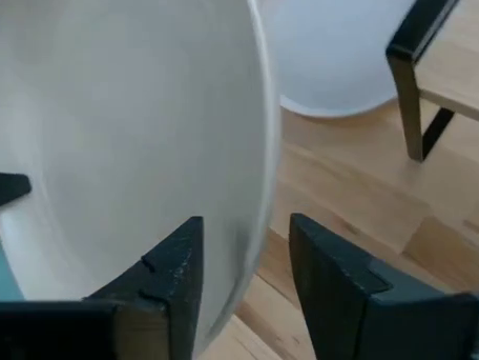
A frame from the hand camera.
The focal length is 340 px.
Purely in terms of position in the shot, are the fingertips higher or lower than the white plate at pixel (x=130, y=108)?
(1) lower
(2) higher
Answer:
1
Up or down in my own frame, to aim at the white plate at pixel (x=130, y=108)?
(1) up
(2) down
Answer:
1
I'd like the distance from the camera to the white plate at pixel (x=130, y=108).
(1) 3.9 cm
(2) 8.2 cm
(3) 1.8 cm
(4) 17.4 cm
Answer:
4
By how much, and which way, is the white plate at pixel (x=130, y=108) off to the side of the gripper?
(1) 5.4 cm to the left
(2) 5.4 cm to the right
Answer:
1
